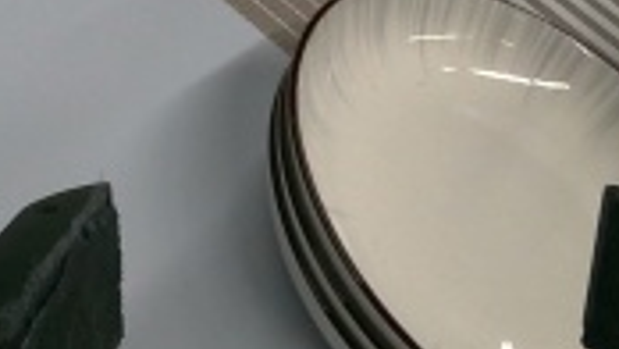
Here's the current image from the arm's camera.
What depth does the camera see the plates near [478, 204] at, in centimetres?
About 28.0 cm.
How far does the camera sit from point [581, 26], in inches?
Estimated at 16.6 in.
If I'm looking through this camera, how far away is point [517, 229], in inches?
About 11.1 in.
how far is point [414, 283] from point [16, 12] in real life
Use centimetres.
Somewhere around 15.7 cm.
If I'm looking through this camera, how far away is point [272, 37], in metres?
Around 0.304 m.
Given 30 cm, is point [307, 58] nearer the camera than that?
yes
